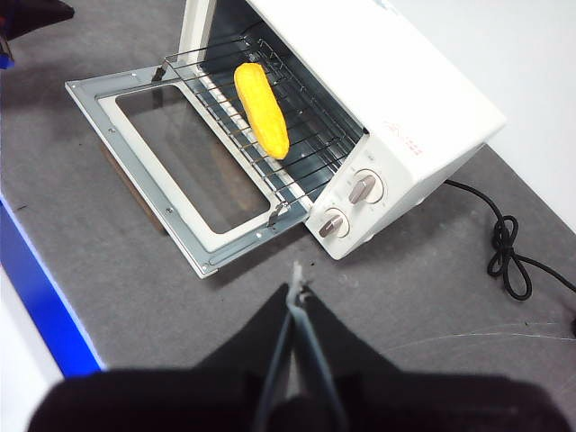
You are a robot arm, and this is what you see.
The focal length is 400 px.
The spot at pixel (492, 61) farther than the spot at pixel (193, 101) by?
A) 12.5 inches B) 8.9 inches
B) 8.9 inches

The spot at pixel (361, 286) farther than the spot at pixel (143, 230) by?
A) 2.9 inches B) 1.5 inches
A) 2.9 inches

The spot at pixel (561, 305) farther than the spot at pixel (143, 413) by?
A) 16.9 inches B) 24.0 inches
B) 24.0 inches

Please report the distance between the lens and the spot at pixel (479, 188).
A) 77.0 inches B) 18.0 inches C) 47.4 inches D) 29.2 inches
D) 29.2 inches

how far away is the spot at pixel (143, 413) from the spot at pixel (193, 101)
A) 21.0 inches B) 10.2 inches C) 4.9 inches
A) 21.0 inches

